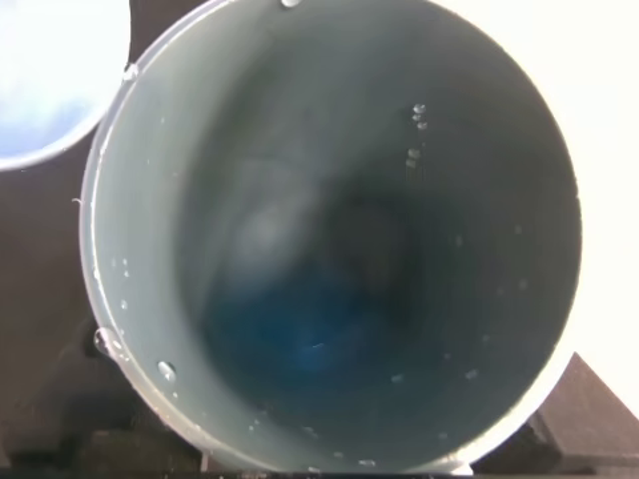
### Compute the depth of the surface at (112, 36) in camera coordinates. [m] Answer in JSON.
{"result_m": 0.11}

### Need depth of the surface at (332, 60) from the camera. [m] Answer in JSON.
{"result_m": 0.08}

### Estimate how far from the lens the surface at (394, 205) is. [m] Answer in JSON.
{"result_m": 0.12}

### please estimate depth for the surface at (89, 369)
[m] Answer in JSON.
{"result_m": 0.07}

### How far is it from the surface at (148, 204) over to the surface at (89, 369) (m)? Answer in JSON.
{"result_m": 0.03}

